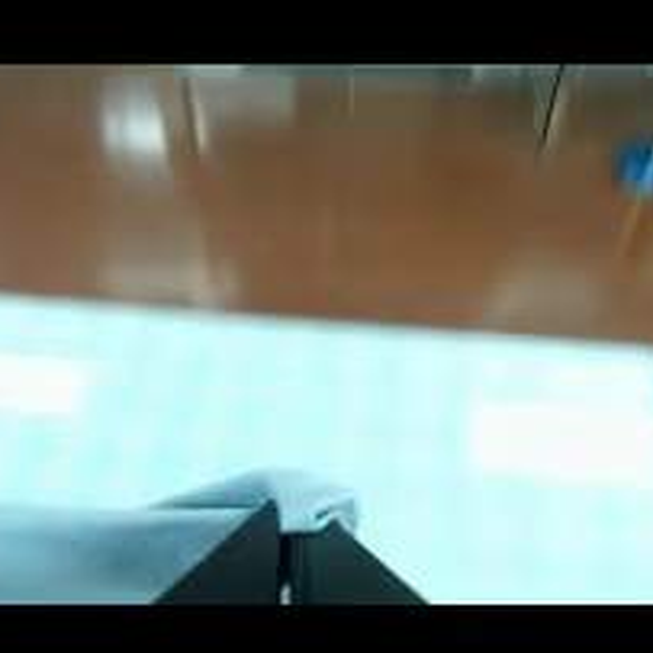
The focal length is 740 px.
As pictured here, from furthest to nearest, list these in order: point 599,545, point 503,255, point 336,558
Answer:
1. point 503,255
2. point 599,545
3. point 336,558

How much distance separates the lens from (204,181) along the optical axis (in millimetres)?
1118

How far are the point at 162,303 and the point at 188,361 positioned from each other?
0.109m

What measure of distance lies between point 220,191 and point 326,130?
0.224m

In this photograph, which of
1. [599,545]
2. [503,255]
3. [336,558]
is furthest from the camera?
[503,255]

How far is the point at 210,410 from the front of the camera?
828 millimetres

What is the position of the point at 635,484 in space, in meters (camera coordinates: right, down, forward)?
(0.319, 0.164, 0.777)

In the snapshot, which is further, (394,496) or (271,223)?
(271,223)

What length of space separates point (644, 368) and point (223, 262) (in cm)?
53.9

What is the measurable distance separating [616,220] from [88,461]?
0.774m

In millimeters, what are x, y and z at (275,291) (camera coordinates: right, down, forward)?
(-67, -46, 963)

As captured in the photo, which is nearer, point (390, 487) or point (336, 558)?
point (336, 558)

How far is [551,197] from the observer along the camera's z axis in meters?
1.098

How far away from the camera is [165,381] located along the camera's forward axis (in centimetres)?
85.3

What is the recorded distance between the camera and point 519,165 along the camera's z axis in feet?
3.772

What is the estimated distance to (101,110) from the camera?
49.18 inches

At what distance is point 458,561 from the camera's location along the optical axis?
71.2 cm

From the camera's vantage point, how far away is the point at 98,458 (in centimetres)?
77.9

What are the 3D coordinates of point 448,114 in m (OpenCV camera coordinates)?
(0.198, -0.345, 1.245)

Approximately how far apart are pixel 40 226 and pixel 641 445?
2.723 ft

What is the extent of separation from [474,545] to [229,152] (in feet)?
2.375

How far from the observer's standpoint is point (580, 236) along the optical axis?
1041 millimetres
